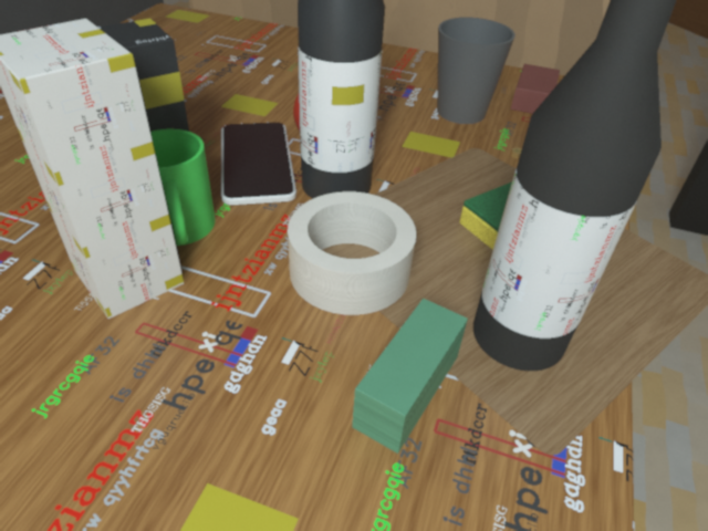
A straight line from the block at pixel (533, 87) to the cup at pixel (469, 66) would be 126 millimetres long.
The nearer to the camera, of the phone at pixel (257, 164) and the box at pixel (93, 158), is the box.
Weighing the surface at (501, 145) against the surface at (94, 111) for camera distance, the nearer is the surface at (94, 111).
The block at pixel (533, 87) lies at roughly 738 millimetres from the camera.
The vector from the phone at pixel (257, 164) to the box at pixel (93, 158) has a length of 257 millimetres.
